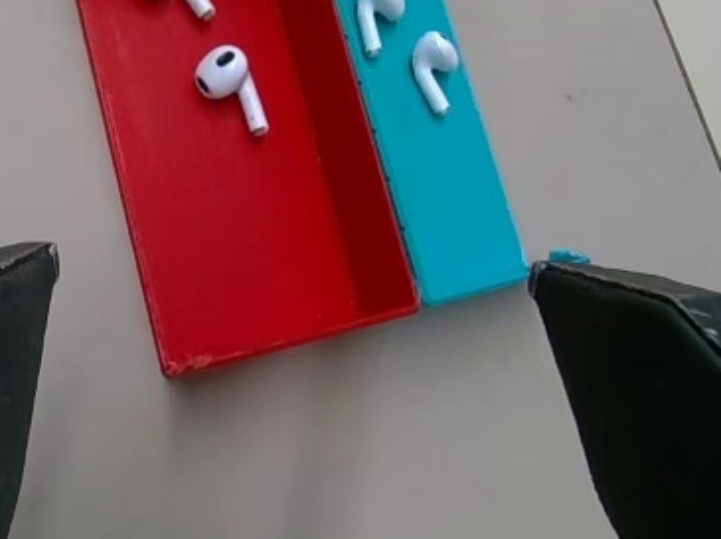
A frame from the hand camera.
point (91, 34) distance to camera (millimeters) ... 229
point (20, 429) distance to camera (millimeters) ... 84
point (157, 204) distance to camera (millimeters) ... 229
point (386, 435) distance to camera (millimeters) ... 252
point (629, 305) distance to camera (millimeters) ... 85
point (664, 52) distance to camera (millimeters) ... 377
